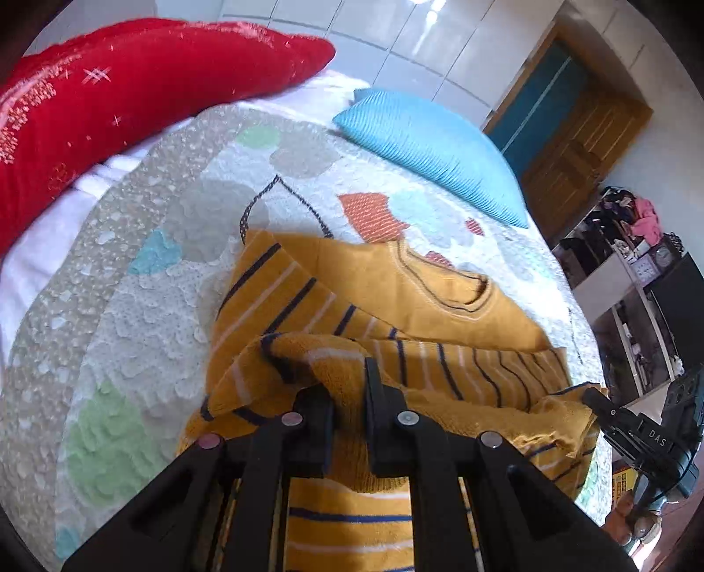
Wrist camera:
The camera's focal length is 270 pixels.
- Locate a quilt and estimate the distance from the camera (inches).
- [132, 286], 6.7 in
